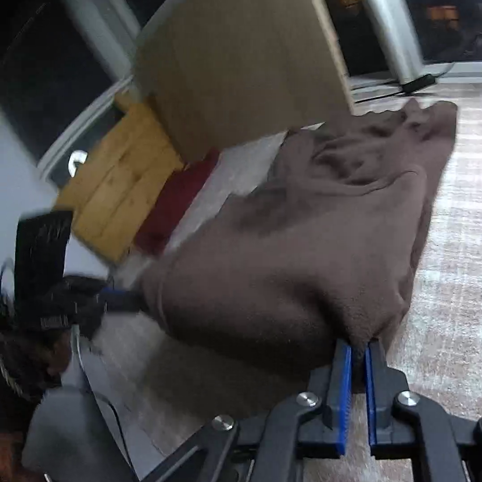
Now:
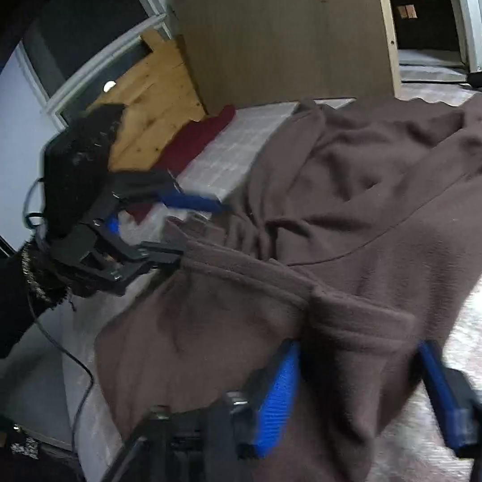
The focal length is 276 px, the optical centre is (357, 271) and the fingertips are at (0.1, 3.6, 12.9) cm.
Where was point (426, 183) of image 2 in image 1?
[394, 149]
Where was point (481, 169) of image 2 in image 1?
[422, 137]
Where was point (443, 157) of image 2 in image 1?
[399, 138]
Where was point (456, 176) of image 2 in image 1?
[409, 145]
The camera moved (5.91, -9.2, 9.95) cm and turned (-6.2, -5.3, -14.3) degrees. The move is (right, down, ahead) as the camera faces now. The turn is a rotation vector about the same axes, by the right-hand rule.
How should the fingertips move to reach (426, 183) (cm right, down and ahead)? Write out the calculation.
Match in image 1: (394, 149)
Lens distortion: too large to triangulate
Depth ≈ 16.8 cm
Right of the camera ≈ 4.5 cm
Down from the camera ≈ -5.7 cm
From the fingertips = (right, down, depth) − fingertips = (4.5, -5.7, 16.8) − (0.1, 3.6, 12.9) = (4.4, -9.3, 3.9) cm
Between the fingers? no
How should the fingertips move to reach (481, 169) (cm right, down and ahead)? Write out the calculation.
Match in image 1: (422, 137)
Lens distortion: too large to triangulate
Depth ≈ 17.2 cm
Right of the camera ≈ 8.8 cm
Down from the camera ≈ -7.3 cm
From the fingertips = (right, down, depth) − fingertips = (8.8, -7.3, 17.2) − (0.1, 3.6, 12.9) = (8.7, -10.9, 4.3) cm
Between the fingers? no
